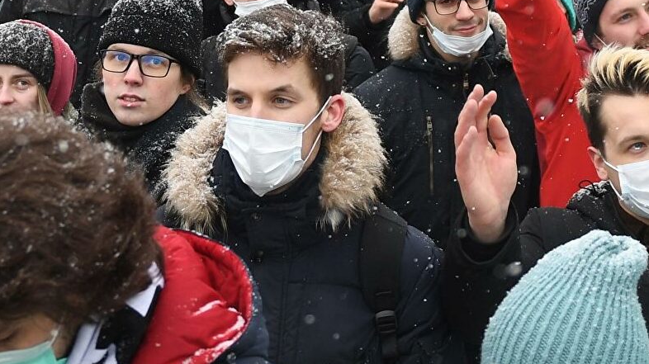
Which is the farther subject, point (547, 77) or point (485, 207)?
point (547, 77)

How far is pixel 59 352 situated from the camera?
2.19 metres

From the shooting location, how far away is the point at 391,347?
129 inches

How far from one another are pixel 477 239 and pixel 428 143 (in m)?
1.47

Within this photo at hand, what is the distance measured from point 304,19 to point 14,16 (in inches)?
152

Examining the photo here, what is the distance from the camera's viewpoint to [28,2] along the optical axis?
23.0ft

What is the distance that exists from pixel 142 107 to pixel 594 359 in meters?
2.56

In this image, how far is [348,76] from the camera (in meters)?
5.80

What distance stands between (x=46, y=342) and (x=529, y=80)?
100 inches

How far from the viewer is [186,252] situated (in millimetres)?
2501

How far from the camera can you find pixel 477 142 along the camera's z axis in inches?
128

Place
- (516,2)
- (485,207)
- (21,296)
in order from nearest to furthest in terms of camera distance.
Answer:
1. (21,296)
2. (485,207)
3. (516,2)

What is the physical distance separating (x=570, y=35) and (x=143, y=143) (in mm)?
1358

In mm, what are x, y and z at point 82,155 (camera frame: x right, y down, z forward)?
(-368, -40, 2191)

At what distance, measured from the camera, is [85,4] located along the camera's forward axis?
695cm

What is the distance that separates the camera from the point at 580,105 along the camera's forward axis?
364cm

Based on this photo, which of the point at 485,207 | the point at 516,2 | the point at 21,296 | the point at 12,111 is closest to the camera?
the point at 21,296

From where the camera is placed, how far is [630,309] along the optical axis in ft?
8.12

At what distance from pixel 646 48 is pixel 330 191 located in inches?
67.3

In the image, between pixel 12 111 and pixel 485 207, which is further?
pixel 485 207

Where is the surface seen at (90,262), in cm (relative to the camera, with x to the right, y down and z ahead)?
(-35, 12, 212)

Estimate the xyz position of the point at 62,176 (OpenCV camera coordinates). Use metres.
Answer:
(-0.39, -0.01, 2.13)
